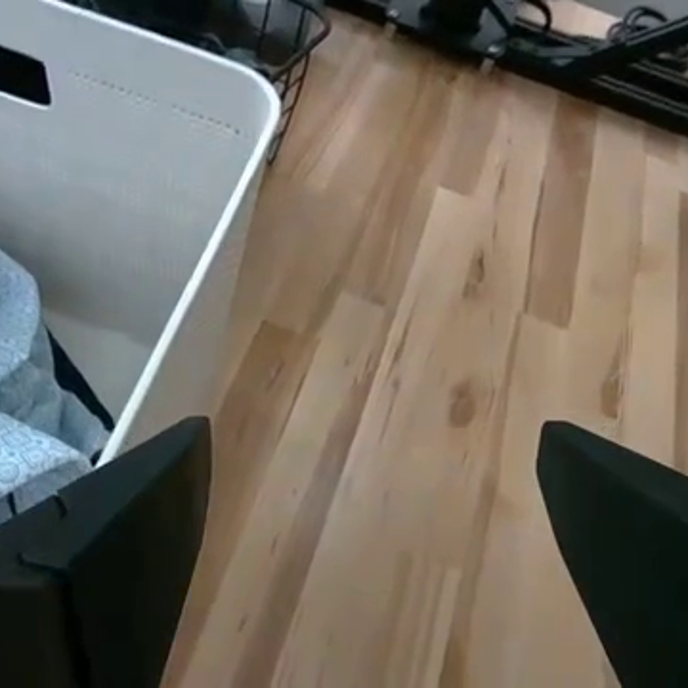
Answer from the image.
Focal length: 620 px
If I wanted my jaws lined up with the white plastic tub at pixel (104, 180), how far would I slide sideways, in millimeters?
Roughly 116 mm to the left.

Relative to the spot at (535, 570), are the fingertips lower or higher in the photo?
The fingertips are higher in the photo.

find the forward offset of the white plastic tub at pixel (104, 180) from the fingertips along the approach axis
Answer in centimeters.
Roughly 21.8 cm ahead of the tips.

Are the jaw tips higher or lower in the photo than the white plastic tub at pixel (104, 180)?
The jaw tips are lower in the photo.

